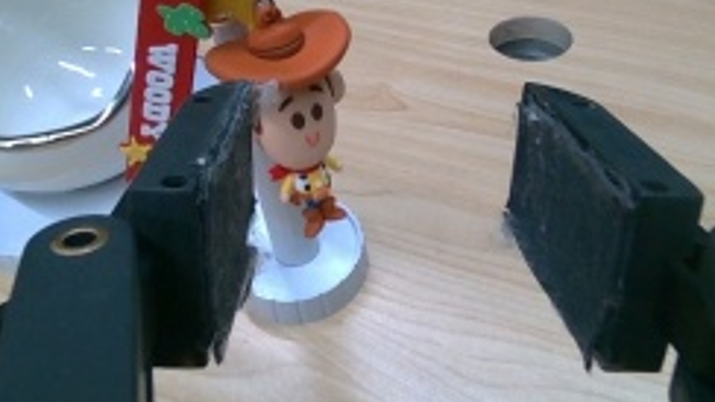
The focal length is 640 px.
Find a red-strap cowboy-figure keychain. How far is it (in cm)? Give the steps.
Location: (212, 13)
Edges: (136, 60), (346, 46)
Span in the image = sqrt((346 - 136)^2 + (60 - 46)^2) = 210 px
Real span: about 6.0 cm
Distance = focal length * real span / span in the image = 640 * 6.0 / 210 = 18.3 cm
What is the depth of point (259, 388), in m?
0.240
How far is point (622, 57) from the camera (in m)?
0.368
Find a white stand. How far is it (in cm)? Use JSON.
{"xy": [309, 268], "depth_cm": 26.4}
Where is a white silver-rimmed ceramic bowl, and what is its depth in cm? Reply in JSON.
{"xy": [16, 22], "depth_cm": 33.4}
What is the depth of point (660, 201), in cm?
7.1
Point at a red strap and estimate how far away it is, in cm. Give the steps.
Location: (171, 27)
Edges: (139, 28), (206, 35)
Span in the image = sqrt((206 - 139)^2 + (35 - 28)^2) = 67 px
Real span: about 1.9 cm
Distance = focal length * real span / span in the image = 640 * 1.9 / 67 = 18.1 cm
